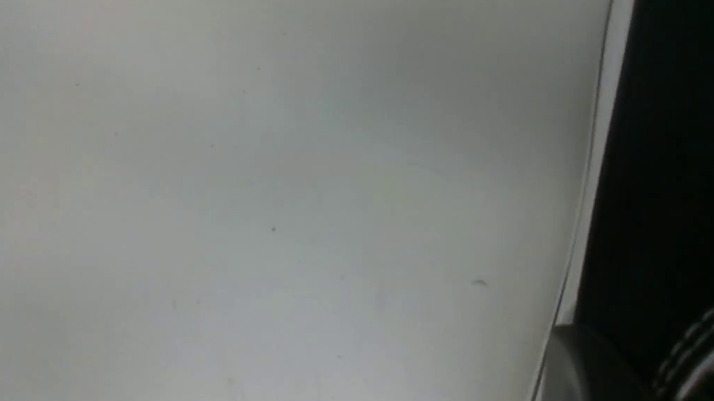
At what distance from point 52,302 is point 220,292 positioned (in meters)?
0.06

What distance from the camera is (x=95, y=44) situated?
0.671ft

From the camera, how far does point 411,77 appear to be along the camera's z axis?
190 millimetres

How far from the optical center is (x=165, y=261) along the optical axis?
0.653 feet

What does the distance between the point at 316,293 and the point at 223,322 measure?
0.103 feet

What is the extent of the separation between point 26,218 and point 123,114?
0.05 metres

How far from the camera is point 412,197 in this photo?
18.9 cm

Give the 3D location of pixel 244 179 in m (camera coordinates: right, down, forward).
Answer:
(-0.035, -0.007, 0.196)

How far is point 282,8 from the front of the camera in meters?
0.20

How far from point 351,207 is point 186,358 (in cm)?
7.2

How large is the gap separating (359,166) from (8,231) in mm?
119

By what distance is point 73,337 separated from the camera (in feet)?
0.67

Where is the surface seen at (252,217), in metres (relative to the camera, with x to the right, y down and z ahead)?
(-0.032, 0.005, 0.196)

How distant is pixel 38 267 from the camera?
205mm

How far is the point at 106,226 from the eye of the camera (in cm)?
20.2

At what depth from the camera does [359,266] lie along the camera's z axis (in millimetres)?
191

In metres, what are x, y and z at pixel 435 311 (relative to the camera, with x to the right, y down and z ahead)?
(0.023, 0.033, 0.188)
